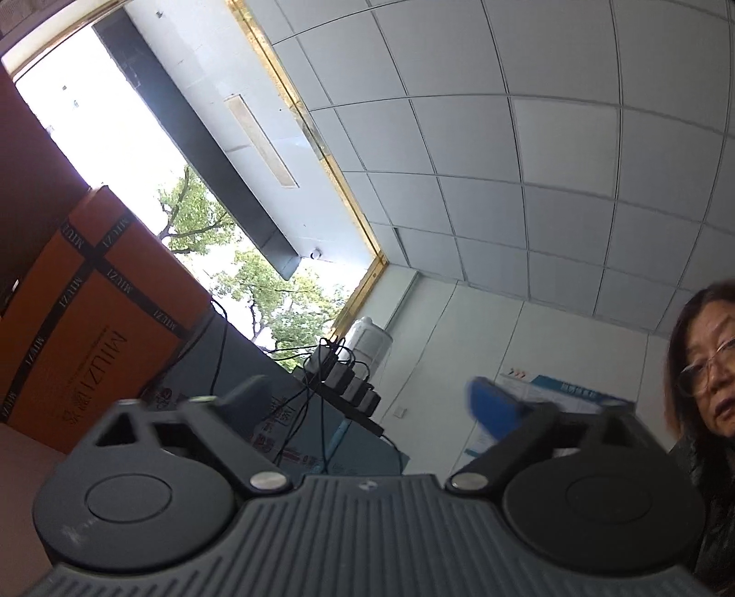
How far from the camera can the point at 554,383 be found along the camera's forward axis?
2252 millimetres

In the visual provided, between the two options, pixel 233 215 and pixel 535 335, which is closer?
pixel 535 335

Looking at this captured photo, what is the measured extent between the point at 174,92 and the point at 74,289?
11.287ft

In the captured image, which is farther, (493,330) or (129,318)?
(493,330)

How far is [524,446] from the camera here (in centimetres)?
7.1

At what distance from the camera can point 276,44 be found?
1794mm

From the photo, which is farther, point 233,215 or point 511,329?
point 233,215

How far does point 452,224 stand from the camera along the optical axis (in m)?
2.522

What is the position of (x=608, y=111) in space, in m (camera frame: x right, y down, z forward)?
(1.141, -0.891, 1.151)

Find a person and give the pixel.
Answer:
(708, 367)

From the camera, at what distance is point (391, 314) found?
3125mm

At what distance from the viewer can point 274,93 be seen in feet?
7.395

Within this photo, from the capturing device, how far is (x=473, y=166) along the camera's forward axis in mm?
1949

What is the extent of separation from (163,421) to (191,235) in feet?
12.352

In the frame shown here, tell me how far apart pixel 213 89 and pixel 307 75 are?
1186 mm

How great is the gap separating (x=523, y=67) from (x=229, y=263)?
3404 millimetres

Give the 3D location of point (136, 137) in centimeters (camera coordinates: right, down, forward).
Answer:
(-215.6, -151.0, 240.0)

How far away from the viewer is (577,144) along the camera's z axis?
141.3 cm
